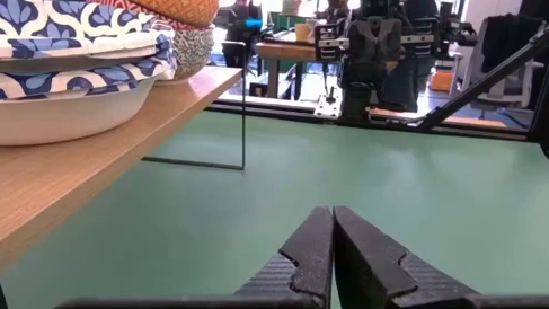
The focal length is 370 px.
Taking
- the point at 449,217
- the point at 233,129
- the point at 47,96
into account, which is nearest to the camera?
the point at 47,96

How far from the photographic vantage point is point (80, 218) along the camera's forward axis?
44.4 centimetres

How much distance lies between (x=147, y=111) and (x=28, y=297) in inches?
7.53

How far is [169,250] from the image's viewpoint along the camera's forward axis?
39.3 centimetres

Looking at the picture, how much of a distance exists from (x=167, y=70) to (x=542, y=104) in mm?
731

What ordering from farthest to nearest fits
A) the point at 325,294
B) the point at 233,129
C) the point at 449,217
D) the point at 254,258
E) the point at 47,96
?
the point at 233,129
the point at 449,217
the point at 254,258
the point at 47,96
the point at 325,294

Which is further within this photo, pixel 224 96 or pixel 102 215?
pixel 224 96

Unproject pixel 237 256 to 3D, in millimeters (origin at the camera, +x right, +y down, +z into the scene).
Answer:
(-39, 108, 389)

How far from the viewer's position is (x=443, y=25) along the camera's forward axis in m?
0.554

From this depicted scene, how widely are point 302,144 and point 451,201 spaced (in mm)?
303

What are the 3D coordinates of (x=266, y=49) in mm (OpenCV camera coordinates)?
(-37, -541, 1887)

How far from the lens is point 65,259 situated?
0.371 meters

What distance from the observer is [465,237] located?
43.6 cm

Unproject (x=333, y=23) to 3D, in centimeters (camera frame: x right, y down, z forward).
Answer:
(9.6, -21.3, 58.8)

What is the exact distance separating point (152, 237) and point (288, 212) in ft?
0.551

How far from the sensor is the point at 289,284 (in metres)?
0.061

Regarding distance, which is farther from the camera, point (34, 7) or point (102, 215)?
point (102, 215)

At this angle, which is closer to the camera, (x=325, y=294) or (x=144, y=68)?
(x=325, y=294)

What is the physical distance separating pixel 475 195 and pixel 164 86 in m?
0.473

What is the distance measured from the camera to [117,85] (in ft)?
0.699

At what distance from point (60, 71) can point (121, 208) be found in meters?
0.312

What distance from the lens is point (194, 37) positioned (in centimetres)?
37.5

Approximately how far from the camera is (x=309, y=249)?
7.5 centimetres
